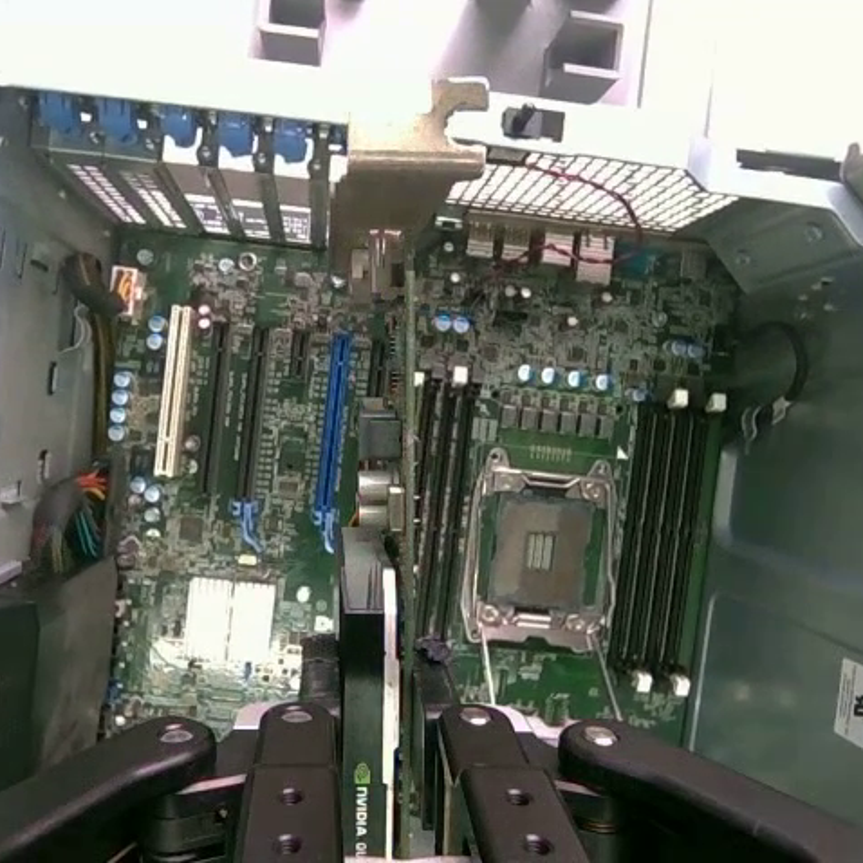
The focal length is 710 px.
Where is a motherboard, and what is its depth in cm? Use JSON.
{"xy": [560, 380], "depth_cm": 37.2}
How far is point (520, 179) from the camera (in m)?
0.288
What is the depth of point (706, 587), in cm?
37.4
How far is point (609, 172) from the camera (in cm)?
26.6
